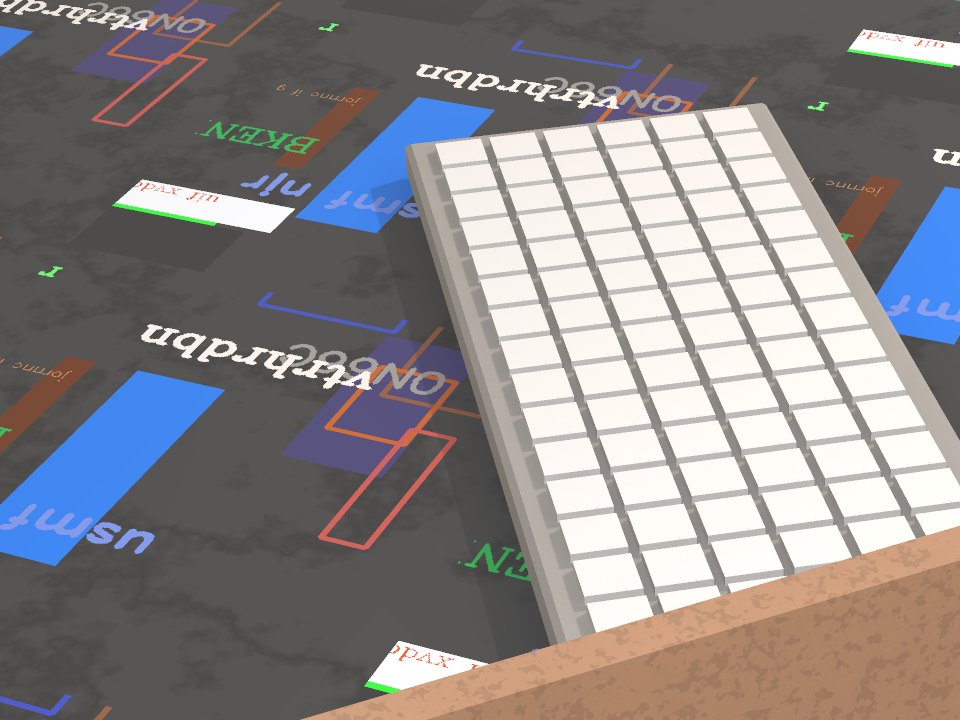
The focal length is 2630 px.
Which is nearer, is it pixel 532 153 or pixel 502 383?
pixel 502 383

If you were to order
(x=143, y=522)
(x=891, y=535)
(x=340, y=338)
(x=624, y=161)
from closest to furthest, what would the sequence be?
(x=891, y=535), (x=143, y=522), (x=340, y=338), (x=624, y=161)

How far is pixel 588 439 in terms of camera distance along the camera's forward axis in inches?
29.74

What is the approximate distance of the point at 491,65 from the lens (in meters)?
1.002

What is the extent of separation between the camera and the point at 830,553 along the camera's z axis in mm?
704

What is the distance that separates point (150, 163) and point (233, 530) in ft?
0.760

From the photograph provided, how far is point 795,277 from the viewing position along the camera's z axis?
32.54 inches

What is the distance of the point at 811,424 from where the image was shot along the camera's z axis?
757 millimetres

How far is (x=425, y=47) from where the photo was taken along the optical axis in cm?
101.8

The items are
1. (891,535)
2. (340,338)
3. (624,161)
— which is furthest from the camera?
(624,161)

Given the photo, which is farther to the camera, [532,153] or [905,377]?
[532,153]

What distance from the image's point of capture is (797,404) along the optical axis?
30.16 inches

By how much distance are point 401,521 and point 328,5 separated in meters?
0.356

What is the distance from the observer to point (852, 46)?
100.2 cm

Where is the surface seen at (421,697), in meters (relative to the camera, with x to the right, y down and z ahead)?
(-0.009, 0.054, 0.423)

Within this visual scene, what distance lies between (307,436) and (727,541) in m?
0.147

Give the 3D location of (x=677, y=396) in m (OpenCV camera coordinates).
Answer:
(0.058, 0.011, 0.772)

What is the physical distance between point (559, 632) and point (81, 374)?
0.214m

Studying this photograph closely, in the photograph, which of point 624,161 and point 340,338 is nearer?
point 340,338

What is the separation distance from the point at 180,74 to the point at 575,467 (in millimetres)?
331

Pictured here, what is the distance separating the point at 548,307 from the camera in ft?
2.702

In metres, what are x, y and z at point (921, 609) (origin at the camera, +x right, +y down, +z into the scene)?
(0.075, 0.043, 0.450)

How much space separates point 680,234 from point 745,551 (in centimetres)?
17.2
